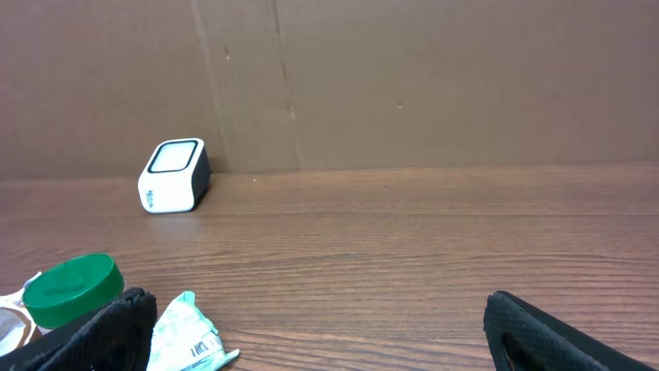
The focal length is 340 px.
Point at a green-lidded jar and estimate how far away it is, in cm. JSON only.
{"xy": [80, 283], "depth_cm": 27.4}
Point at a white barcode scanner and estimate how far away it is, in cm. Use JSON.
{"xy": [172, 183], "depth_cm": 53.1}
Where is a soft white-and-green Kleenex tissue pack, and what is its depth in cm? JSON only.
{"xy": [186, 343], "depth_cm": 27.6}
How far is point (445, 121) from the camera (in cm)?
57.8
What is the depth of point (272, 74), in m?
0.590
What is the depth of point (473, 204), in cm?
48.4
